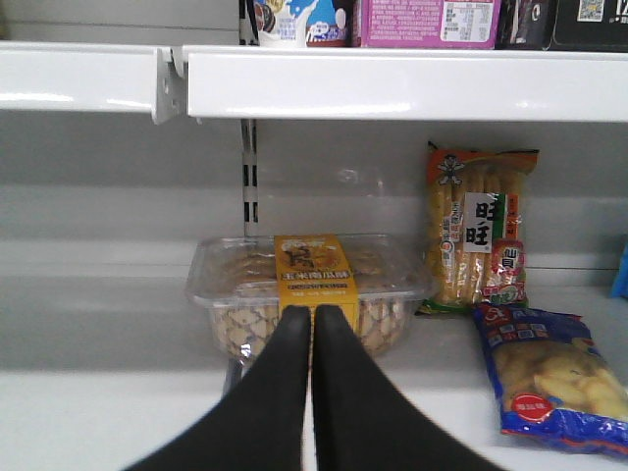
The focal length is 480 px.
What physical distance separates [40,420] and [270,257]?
24.8cm

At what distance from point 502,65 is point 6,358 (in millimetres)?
527

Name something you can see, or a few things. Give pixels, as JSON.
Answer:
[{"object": "clear biscuit box", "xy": [308, 285]}]

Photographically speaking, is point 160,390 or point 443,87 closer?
point 443,87

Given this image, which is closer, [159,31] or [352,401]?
[352,401]

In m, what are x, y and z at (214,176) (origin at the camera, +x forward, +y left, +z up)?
(0.623, 0.129, 0.058)

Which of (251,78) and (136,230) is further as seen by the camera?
(136,230)

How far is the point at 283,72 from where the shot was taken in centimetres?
22.1

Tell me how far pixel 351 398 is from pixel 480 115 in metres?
0.18

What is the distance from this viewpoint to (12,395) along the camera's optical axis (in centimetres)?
44.4

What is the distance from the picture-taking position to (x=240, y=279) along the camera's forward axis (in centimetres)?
47.3

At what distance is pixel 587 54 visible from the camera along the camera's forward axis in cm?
22.6

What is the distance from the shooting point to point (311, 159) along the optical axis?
2.021 feet

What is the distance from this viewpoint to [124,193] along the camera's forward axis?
2.066ft

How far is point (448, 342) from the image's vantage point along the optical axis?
0.53 meters

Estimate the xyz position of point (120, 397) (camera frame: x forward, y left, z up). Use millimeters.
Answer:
(444, 177, -161)

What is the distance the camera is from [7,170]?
0.62 metres

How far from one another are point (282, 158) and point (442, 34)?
0.34 metres
